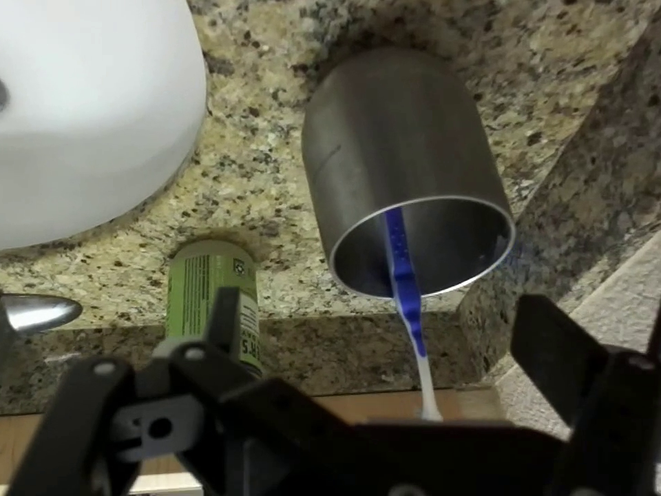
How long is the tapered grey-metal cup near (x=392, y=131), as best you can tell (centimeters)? Roughly 13.0 centimeters.
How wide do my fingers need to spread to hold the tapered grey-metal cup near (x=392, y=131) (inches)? Roughly 3.4 inches.
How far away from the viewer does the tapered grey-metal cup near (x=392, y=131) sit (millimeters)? Roughly 227 millimeters.
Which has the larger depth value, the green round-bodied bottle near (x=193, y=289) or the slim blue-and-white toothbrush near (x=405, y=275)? The green round-bodied bottle.
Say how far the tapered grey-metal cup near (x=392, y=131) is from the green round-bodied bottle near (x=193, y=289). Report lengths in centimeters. Roughly 19.6 centimeters.
